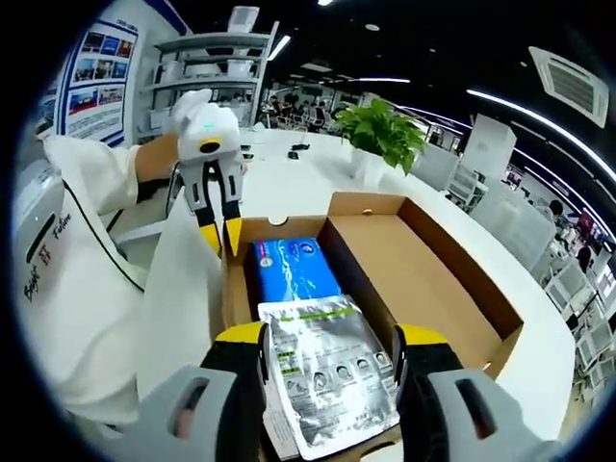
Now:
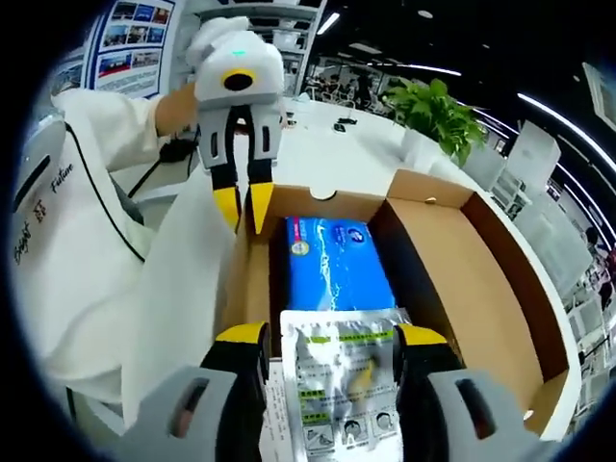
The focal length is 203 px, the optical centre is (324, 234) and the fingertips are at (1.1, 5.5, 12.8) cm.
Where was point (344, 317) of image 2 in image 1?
[303, 304]
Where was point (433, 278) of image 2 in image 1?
[366, 270]
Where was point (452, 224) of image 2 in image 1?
[389, 228]
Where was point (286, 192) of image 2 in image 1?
[251, 223]
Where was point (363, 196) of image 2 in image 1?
[309, 218]
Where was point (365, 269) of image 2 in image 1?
[316, 271]
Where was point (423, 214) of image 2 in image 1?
[362, 224]
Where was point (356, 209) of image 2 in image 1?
[306, 228]
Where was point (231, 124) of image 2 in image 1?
[205, 175]
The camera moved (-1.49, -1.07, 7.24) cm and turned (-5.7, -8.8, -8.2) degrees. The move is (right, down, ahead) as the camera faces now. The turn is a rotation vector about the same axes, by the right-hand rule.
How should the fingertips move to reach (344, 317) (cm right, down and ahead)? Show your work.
Same point in image 1: (303, 304)
Lens distortion: small
With the camera's turn undone = (303, 304) rotated by (5.7, 8.8, 8.2) degrees = (326, 280)
Parallax in y = 280 − 317 = -37 px
Pixels from centre = 280 − 234 = 46 px
Depth = (focal length × move down − pixels from centre × move ahead) ÷ parallax = (203 × (-1.07) − 46 × 7.24) ÷ (-37) = (-217.21 − 333.04) ÷ (-37) = -550.25 ÷ (-37) = 14.9 cm
Right of the camera ≈ 1.6 cm
Down from the camera ≈ 6.5 cm
Offset = (right, down, depth) − fingertips = (1.6, 6.5, 14.9) − (1.1, 5.5, 12.8) = (0.5, 1.0, 2.1) cm
Between the fingers? no
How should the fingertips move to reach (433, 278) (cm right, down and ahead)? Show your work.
Same point in image 1: (366, 270)
Lens distortion: too large to triangulate
Estimated depth ≈ 15.2 cm
Right of the camera ≈ 9.2 cm
Down from the camera ≈ 3.8 cm
Offset = (right, down, depth) − fingertips = (9.2, 3.8, 15.2) − (1.1, 5.5, 12.8) = (8.1, -1.7, 2.4) cm
Between the fingers? no
